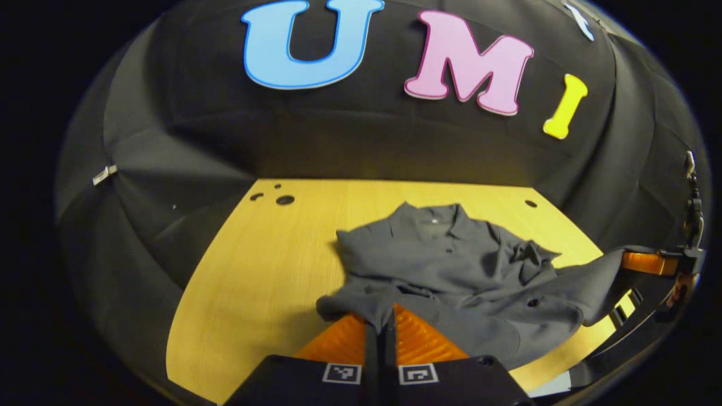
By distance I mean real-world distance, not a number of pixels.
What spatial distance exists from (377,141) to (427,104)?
0.588 feet

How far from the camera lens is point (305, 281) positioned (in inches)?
13.72

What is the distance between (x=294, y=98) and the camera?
46.5 cm

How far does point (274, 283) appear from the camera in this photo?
339 mm

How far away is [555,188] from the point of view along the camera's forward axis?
2.269 feet

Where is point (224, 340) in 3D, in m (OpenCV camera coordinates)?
(-0.214, 0.230, 0.220)

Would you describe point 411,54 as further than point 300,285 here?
Yes

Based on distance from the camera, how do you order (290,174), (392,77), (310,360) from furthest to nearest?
(290,174) > (392,77) > (310,360)

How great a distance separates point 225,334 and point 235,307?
2.35 inches

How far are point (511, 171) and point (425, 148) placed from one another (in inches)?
13.95

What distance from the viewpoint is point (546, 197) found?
2.387 ft

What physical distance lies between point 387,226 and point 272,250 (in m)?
0.26

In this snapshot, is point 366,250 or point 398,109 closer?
point 366,250

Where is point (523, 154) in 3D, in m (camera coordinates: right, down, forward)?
(0.555, -0.199, 0.595)

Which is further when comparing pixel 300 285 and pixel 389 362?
pixel 300 285

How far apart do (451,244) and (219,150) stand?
2.216 ft

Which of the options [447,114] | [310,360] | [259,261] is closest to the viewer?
[310,360]

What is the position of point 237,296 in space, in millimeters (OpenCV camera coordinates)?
(-215, 177, 302)

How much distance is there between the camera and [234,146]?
53.9 centimetres

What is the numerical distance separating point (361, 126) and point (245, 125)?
0.31 m

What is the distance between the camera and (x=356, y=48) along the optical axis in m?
0.38

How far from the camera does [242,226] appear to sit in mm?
475

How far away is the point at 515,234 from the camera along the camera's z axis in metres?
0.48
